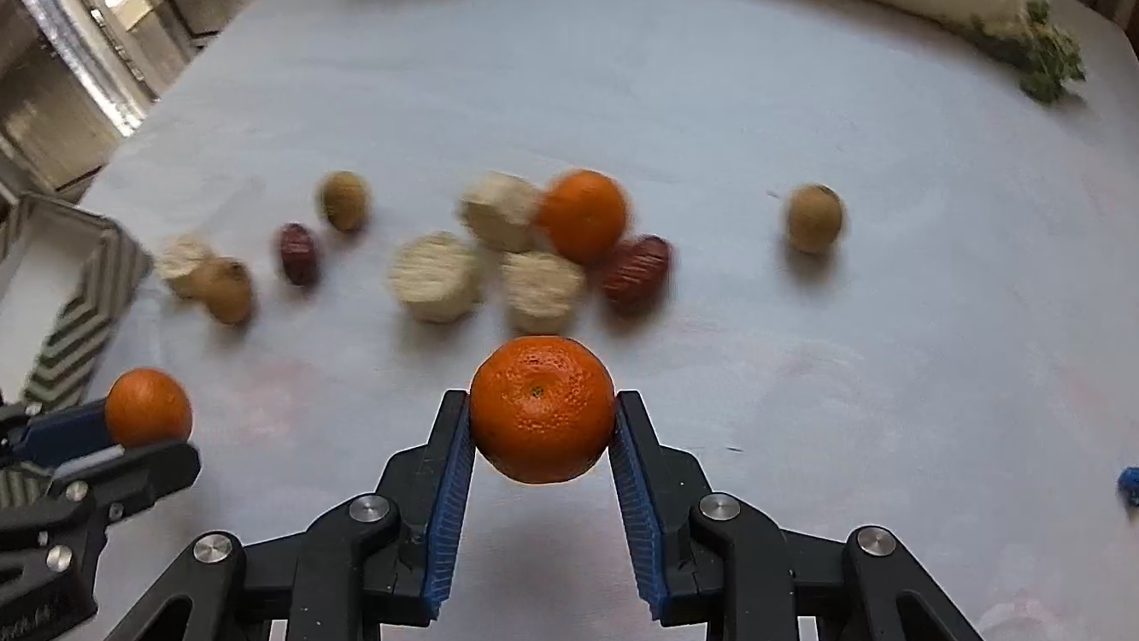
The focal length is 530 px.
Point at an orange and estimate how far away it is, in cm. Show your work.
Position in the image: (538, 394)
Opposite edges: (541, 336), (541, 483)
Span in the image = 483 - 336 = 147 px
Physical span ~ 3.2 cm
Distance = focal length * physical span / span in the image = 530 * 3.2 / 147 = 11.5 cm
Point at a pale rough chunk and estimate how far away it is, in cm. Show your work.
Position in the image: (434, 274)
Opposite edges: (416, 238), (456, 318)
Span in the image = sqrt((456 - 416)**2 + (318 - 238)**2) = 89 px
Physical span ~ 3.2 cm
Distance = focal length * physical span / span in the image = 530 * 3.2 / 89 = 19.1 cm
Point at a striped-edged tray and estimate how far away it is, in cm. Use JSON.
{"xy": [107, 267], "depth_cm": 20.9}
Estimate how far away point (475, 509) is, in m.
0.150
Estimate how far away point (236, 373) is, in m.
0.192
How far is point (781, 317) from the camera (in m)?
0.163
